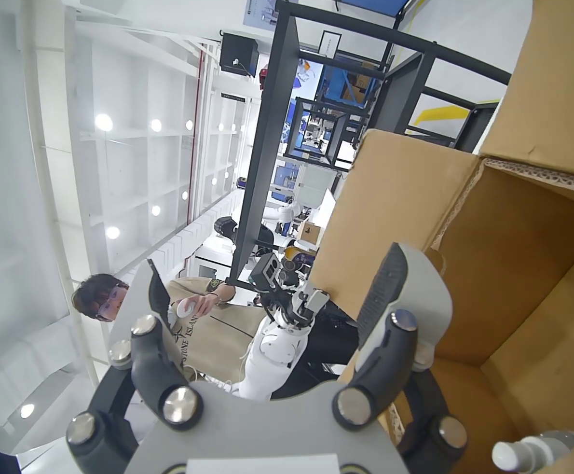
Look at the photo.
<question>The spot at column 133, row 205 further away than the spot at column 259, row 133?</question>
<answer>yes</answer>
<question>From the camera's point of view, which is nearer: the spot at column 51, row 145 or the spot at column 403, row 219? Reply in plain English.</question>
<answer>The spot at column 403, row 219 sits closer.</answer>
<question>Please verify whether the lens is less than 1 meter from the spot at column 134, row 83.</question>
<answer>no</answer>
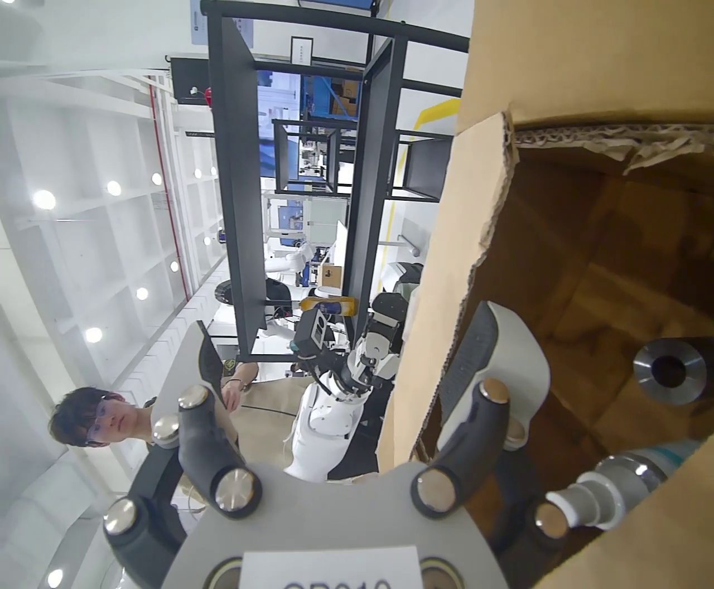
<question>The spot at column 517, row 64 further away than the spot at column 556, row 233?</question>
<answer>no</answer>
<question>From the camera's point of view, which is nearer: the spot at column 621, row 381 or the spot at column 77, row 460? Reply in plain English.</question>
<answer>The spot at column 621, row 381 sits closer.</answer>
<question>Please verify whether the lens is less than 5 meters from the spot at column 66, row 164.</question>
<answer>yes</answer>
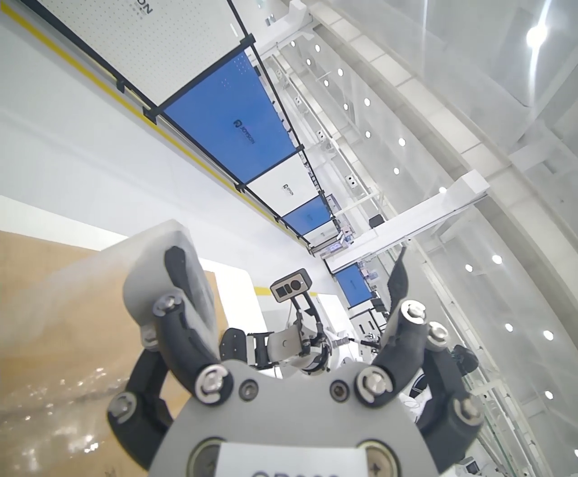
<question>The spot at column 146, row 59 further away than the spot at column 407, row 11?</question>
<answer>no</answer>
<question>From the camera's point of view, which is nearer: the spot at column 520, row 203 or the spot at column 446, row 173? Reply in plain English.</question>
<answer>The spot at column 520, row 203 sits closer.</answer>
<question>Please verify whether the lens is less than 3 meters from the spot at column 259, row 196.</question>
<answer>no</answer>
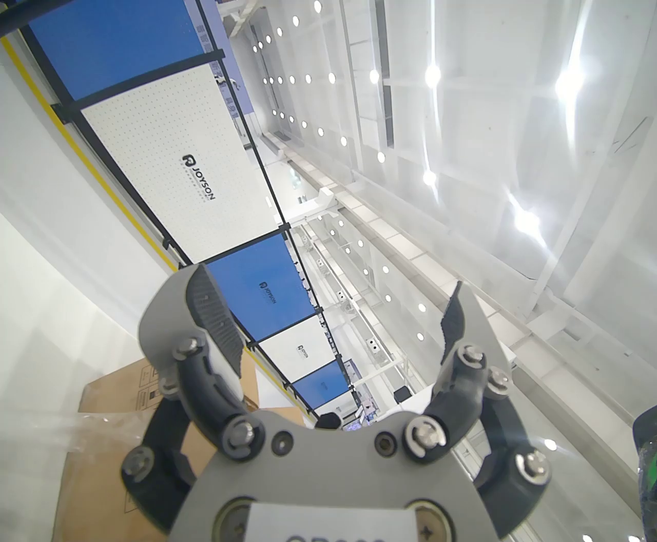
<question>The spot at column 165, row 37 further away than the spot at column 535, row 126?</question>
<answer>no</answer>
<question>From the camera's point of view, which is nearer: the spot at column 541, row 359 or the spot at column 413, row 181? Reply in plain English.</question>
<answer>The spot at column 541, row 359 sits closer.</answer>
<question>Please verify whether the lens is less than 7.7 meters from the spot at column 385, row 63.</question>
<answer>yes</answer>
